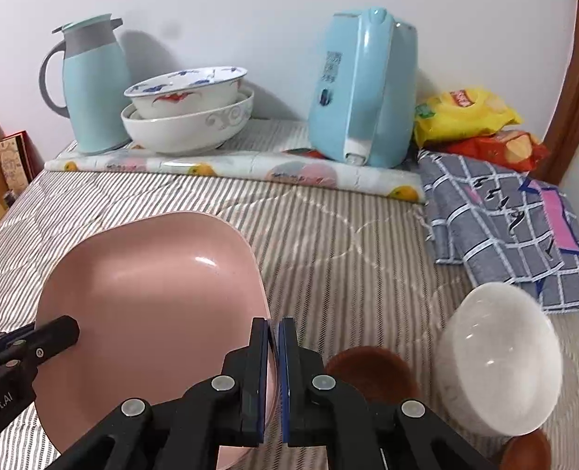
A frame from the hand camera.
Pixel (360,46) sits 22.8 centimeters from the camera.
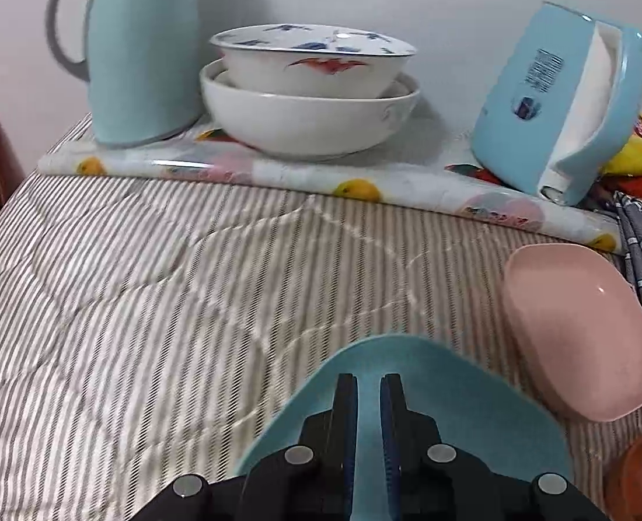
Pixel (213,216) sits 26.4 centimeters from the camera.
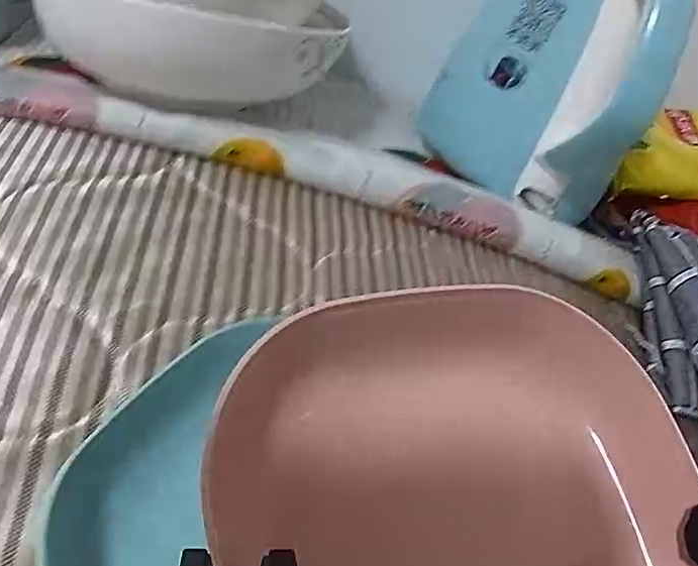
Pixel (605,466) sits 17.4 centimeters from the camera.
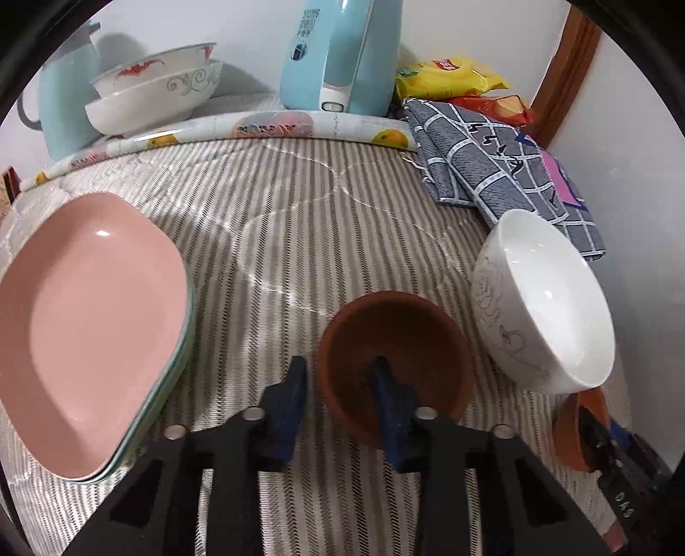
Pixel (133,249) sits 11.3 centimeters from the camera.
